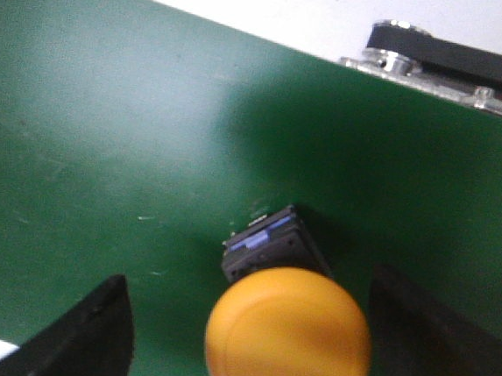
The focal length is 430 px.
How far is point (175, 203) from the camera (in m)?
0.170
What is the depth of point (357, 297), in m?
0.173
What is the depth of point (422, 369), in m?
0.087
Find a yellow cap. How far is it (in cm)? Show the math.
Pixel: (288, 344)
Edge pixels: (206, 336), (369, 336)
Size in the image = 369 − 206 = 163 px
Actual size ≈ 4.1 cm
Depth = focal length × actual size / size in the image = 430 × 4.1 / 163 = 10.8 cm
